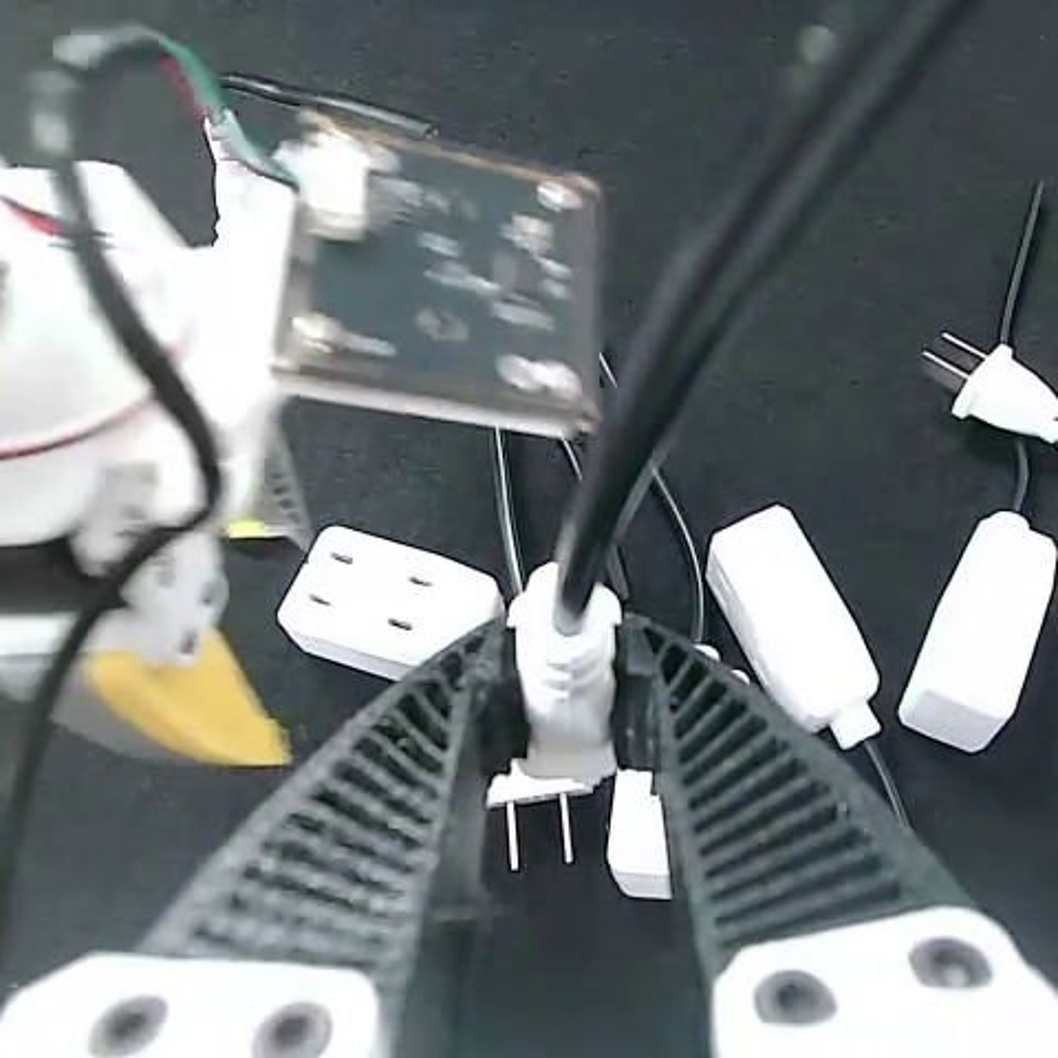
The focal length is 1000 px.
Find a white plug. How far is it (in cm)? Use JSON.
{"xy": [977, 649], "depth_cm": 21.9}
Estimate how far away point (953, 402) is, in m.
0.280
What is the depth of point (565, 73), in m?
0.362
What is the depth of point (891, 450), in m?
0.274
